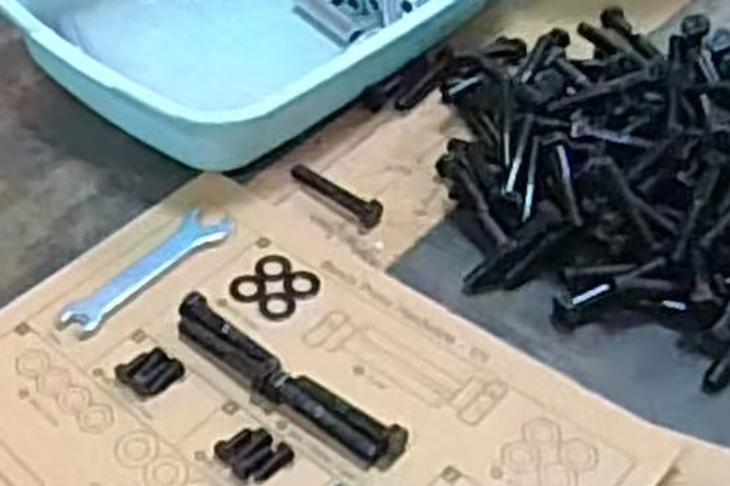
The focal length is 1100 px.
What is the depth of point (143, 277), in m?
0.587
